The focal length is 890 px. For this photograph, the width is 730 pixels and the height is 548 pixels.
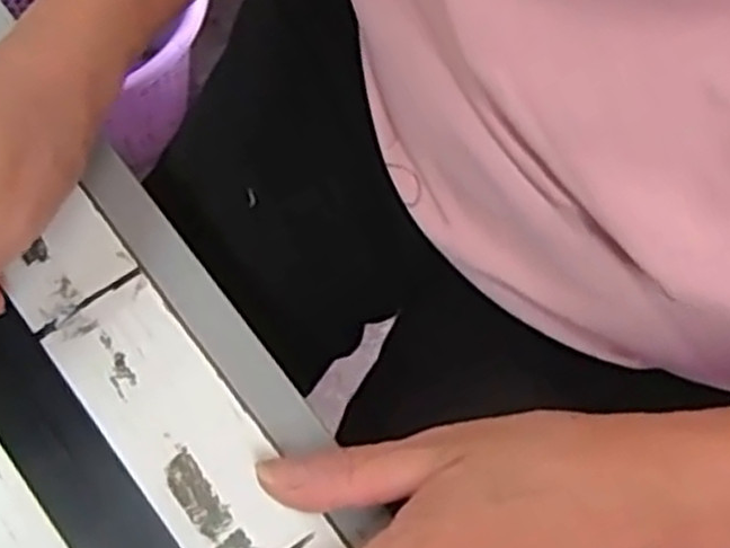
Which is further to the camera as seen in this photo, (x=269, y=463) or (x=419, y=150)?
(x=419, y=150)

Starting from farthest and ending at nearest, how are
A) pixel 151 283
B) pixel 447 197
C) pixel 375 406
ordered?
pixel 375 406 → pixel 447 197 → pixel 151 283

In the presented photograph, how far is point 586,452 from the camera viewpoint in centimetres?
29.5

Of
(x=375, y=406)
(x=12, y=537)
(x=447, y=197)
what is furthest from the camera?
(x=375, y=406)

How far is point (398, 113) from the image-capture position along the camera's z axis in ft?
1.334

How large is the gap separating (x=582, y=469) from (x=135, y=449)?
151mm

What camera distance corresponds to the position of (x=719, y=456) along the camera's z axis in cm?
29.9

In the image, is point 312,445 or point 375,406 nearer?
point 312,445

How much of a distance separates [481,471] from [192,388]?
106mm

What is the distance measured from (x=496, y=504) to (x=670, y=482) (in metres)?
0.056

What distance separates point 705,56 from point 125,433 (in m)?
0.221

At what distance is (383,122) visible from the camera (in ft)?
1.367

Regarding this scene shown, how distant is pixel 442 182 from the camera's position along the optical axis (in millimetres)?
400

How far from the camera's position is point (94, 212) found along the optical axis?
0.333 m

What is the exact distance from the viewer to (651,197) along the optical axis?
291 millimetres

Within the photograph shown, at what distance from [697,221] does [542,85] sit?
0.064m

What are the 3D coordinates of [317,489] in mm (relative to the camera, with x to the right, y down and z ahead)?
(-16, 73, 300)

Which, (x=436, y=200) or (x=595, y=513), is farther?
(x=436, y=200)

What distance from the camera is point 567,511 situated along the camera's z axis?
0.286 m

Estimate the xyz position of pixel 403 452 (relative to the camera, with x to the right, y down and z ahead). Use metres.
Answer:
(0.013, 0.060, 0.303)

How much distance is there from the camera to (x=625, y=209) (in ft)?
0.980

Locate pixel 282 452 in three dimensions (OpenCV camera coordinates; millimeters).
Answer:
(-29, 63, 314)

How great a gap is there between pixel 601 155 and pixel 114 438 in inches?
7.54
